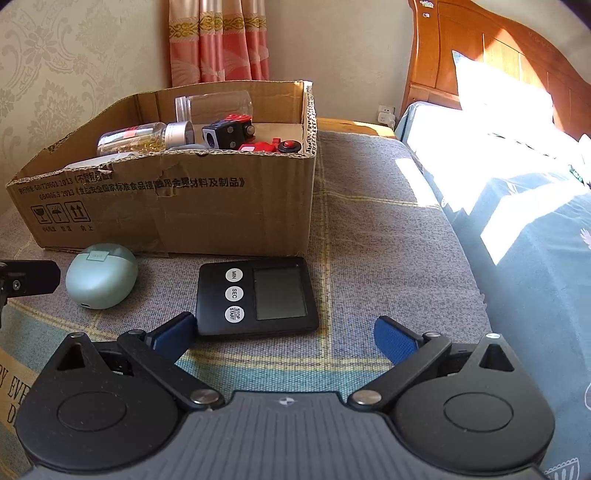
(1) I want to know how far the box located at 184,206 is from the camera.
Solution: Approximately 15.1 cm
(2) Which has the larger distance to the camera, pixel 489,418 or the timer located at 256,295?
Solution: The timer located at 256,295
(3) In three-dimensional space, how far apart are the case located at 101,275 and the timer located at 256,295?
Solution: Approximately 10.1 cm
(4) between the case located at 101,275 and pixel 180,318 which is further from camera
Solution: The case located at 101,275
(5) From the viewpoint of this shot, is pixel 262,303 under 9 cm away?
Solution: No
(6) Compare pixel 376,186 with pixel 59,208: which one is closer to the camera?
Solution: Pixel 59,208
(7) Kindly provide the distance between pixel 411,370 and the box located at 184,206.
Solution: Approximately 14.0 cm
